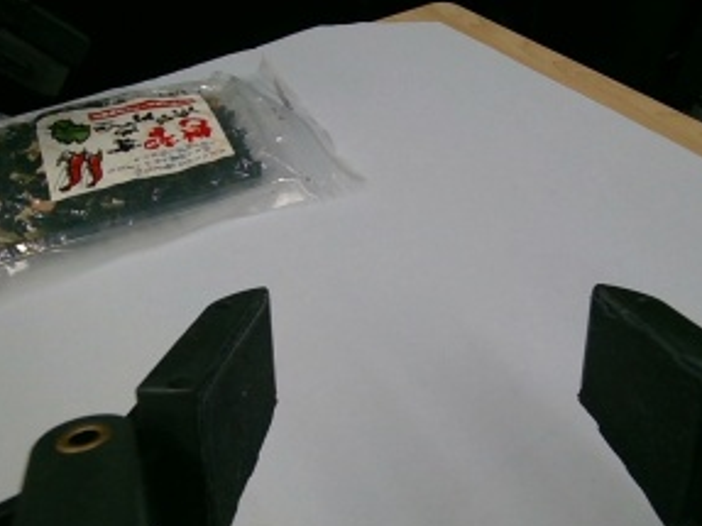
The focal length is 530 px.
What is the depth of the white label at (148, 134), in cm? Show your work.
Real span ≈ 11.6 cm
Edges: (44, 160), (213, 119)
Span in the image = √((213 − 44)² + (160 − 119)²) = 174 px
Depth = focal length × real span / span in the image = 530 × 11.6 / 174 = 35.3 cm
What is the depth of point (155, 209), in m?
0.342
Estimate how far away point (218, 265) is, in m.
0.326
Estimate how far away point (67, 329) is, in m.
0.295
